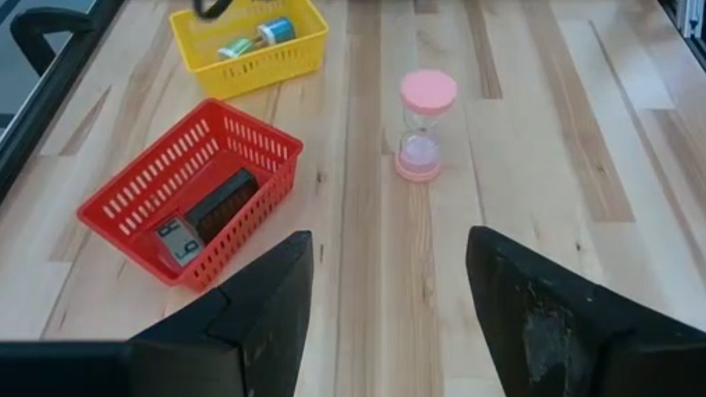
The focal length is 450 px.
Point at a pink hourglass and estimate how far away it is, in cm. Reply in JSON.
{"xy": [426, 85], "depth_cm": 35.7}
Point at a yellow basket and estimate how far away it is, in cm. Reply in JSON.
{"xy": [231, 77], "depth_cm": 47.0}
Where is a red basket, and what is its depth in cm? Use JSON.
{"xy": [219, 141], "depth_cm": 43.9}
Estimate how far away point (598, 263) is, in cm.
36.6
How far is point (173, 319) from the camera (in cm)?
6.3
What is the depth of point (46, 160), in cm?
45.2
